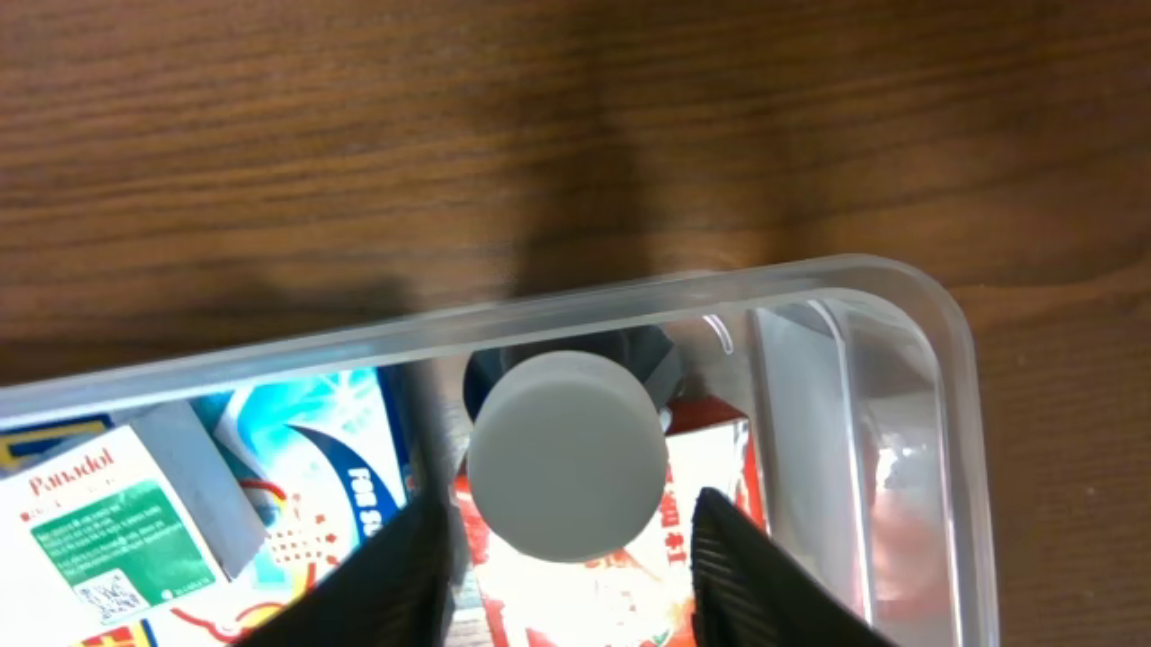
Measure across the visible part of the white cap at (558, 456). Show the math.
Physical span ≈ 3.0 cm
Edges: (468, 456), (666, 456)
Apparent span = 666 - 468 = 198 px
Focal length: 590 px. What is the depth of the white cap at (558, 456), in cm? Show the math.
Distance from the camera = focal length * physical span / apparent span = 590 * 3.0 / 198 = 8.9 cm
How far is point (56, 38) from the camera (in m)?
0.189
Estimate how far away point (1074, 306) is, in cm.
19.5
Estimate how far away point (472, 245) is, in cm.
19.7
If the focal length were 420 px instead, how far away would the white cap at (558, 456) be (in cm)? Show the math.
Distance from the camera = focal length * physical span / apparent span = 420 * 3.0 / 198 = 6.4 cm
